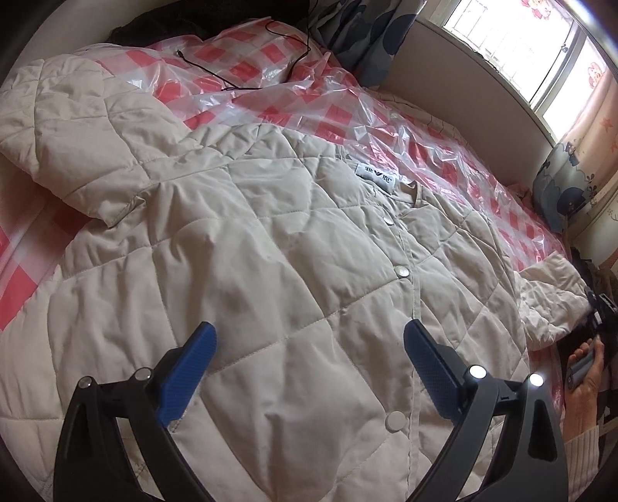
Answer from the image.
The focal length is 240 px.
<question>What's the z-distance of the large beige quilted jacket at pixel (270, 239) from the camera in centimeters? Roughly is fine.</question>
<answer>18 cm</answer>
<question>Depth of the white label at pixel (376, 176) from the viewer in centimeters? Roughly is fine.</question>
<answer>34 cm</answer>
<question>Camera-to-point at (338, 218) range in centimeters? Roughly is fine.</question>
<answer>22 cm</answer>
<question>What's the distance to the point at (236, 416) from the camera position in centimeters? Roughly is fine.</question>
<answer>10 cm</answer>
